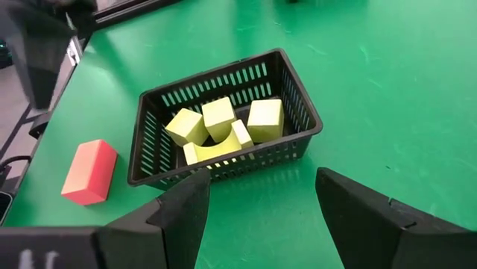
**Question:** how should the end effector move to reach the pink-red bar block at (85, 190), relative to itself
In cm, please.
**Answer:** Left by 15.7 centimetres, down by 7.1 centimetres and forward by 9.8 centimetres.

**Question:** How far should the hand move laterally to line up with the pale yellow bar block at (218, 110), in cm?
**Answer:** Left by 3.2 centimetres.

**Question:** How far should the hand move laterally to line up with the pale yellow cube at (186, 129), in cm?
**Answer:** Left by 6.0 centimetres.

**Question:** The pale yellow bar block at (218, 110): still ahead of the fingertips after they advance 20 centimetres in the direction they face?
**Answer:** No.

